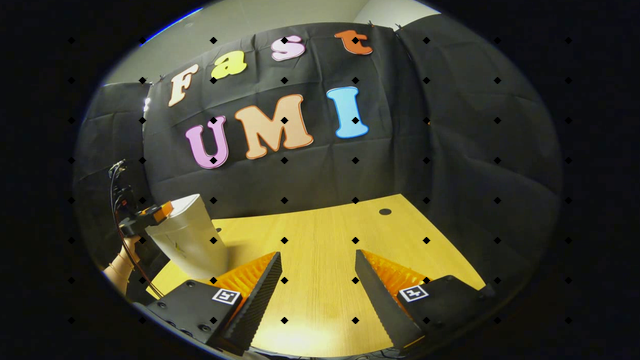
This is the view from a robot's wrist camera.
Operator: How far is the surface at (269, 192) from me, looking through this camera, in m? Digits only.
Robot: 0.824
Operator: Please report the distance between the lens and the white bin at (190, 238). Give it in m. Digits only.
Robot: 0.326
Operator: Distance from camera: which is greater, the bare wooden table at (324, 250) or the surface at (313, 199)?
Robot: surface at (313, 199)
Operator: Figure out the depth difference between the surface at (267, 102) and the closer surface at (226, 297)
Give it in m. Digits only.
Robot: 0.643
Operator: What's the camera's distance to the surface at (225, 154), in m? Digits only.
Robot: 0.768
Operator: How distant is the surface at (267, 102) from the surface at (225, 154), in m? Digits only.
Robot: 0.362
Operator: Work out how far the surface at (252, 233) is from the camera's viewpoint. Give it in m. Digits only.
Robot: 0.654
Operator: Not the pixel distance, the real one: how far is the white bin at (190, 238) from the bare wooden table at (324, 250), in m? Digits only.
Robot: 0.408
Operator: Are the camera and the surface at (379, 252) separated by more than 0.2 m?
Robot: Yep
